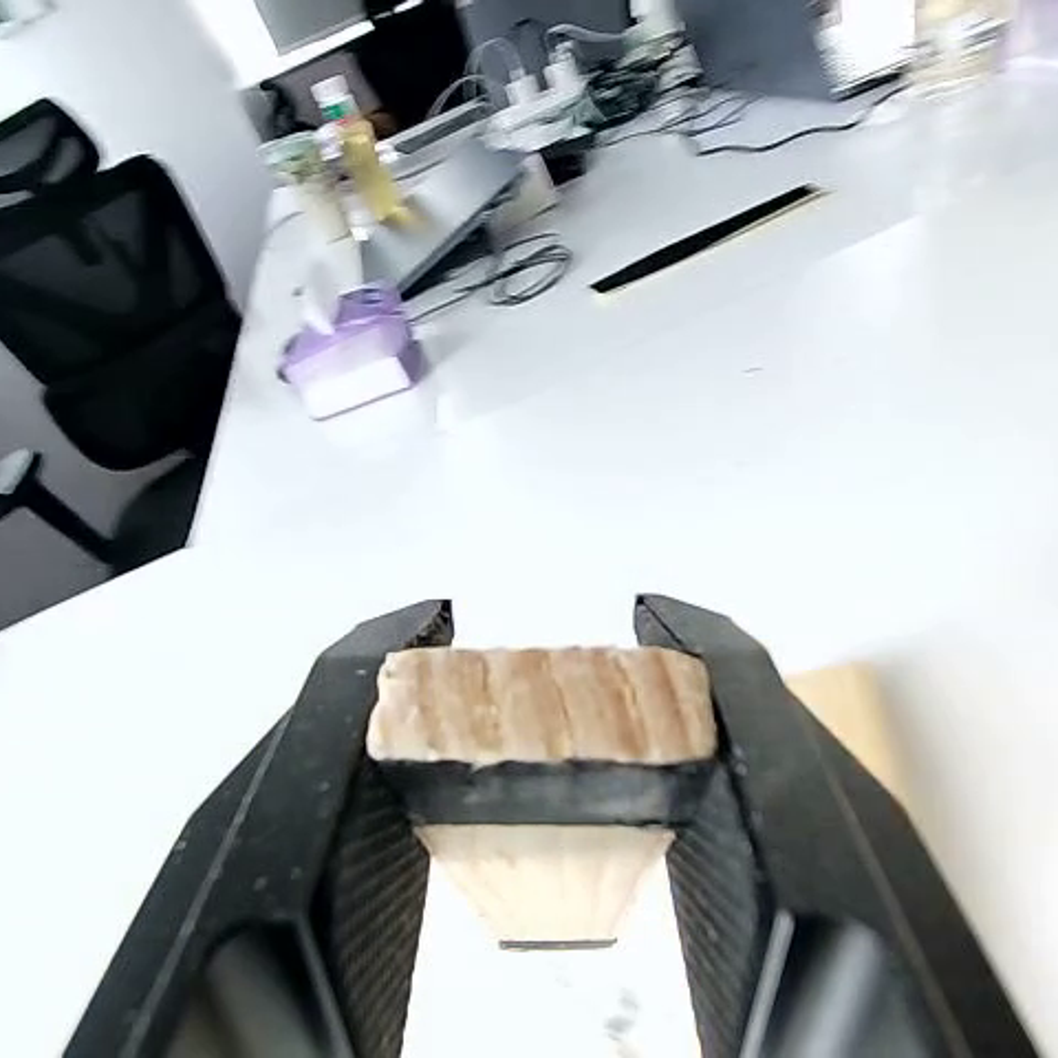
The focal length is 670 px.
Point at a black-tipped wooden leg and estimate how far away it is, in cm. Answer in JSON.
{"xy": [545, 730], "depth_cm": 6.3}
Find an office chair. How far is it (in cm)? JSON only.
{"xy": [131, 289], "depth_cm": 140.5}
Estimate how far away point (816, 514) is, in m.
0.31
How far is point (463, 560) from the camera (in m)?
0.38
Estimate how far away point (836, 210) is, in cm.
54.3
